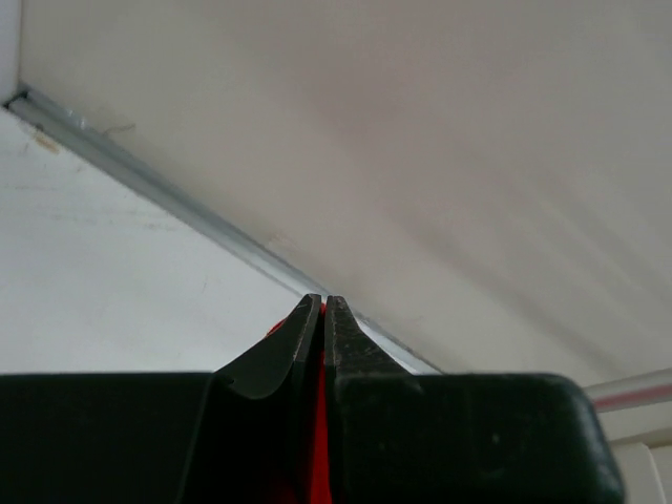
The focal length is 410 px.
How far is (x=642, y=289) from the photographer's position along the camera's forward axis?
0.535 meters

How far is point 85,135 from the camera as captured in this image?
498 mm

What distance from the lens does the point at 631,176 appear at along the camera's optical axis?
0.425 metres

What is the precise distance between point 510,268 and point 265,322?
0.335 meters

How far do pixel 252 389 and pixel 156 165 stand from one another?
52.3 centimetres

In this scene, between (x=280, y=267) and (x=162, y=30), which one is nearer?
(x=162, y=30)

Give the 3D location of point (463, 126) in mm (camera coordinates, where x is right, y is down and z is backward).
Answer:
(126, -133, -415)

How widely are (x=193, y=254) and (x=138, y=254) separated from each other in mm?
67

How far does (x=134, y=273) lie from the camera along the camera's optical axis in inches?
18.31

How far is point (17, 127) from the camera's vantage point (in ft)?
1.490

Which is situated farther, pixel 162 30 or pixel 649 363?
pixel 649 363

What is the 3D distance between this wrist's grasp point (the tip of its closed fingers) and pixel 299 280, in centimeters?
47.0

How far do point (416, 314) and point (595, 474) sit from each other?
2.080ft

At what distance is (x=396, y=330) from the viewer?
0.689 metres

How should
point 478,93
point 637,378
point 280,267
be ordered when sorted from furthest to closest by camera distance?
point 280,267
point 478,93
point 637,378

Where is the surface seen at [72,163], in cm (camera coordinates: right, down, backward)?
(-31.1, -11.1, -47.5)

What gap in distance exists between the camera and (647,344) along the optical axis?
0.609m

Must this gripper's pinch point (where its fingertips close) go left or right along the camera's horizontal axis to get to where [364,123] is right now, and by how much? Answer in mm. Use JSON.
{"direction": "right", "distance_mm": 33}

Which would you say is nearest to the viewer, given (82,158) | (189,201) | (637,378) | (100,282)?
(637,378)

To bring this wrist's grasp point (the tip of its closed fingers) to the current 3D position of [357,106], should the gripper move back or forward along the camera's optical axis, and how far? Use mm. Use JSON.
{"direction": "forward", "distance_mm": 269}

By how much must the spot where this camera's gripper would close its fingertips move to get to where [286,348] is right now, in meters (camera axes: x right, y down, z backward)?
(-0.006, 0.004, 0.056)

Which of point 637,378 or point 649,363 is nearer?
point 637,378

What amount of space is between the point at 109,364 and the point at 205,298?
13.0 centimetres

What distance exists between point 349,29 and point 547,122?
8.26 inches

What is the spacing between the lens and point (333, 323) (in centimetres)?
11.1

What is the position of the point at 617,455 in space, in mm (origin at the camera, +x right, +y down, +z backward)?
(567, 401, -826)

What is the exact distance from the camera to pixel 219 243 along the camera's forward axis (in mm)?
555
